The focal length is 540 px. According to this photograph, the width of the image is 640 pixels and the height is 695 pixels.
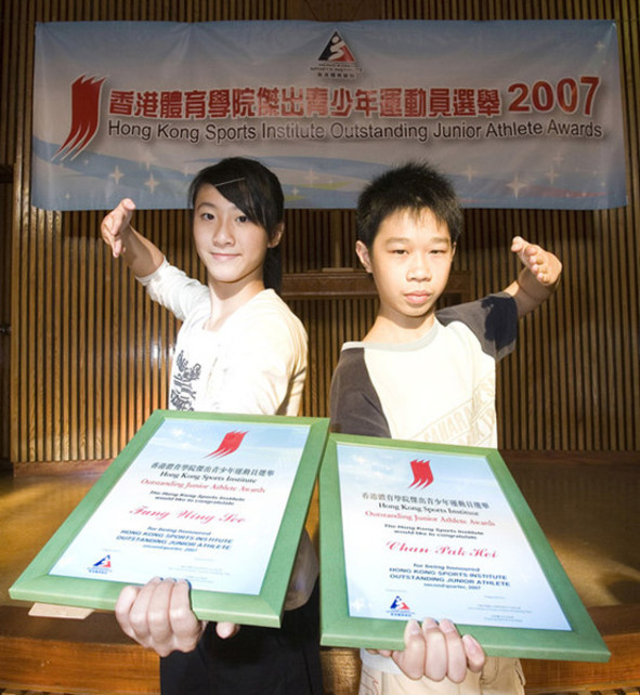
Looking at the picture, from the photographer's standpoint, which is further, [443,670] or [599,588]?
[599,588]

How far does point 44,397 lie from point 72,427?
379mm

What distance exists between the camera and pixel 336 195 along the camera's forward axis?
160 inches

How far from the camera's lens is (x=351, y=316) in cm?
550

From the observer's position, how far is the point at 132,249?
1.45 meters

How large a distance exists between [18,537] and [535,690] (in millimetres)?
2635

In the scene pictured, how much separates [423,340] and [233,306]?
0.45 m

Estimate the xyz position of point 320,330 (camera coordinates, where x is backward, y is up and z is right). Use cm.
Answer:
(-548, 17, 0)

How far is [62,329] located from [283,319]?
4.66 metres

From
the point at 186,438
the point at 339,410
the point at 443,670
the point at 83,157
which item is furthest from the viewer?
the point at 83,157

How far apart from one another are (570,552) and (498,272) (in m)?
3.30

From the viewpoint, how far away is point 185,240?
530 cm

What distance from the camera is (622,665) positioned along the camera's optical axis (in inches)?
61.7

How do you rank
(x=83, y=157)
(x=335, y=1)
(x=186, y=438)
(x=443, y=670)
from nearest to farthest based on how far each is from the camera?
(x=443, y=670), (x=186, y=438), (x=83, y=157), (x=335, y=1)

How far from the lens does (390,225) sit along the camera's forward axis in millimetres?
1236

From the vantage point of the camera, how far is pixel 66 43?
13.2ft

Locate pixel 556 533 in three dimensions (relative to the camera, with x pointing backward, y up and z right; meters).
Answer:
(-2.93, -1.01, 1.28)

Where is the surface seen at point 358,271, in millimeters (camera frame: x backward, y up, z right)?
(-3686, 523, 267)

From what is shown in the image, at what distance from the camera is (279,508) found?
0.78 meters

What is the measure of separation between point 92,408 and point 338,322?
2543 millimetres

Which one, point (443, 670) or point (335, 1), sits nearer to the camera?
point (443, 670)

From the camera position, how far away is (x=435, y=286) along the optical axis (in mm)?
1217

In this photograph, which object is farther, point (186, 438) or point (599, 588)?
point (599, 588)
